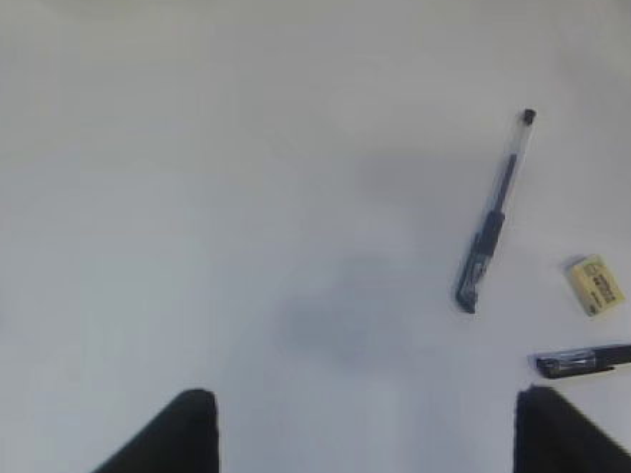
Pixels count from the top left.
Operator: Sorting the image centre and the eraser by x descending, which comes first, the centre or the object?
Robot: the object
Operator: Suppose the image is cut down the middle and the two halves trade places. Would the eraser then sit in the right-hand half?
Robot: no
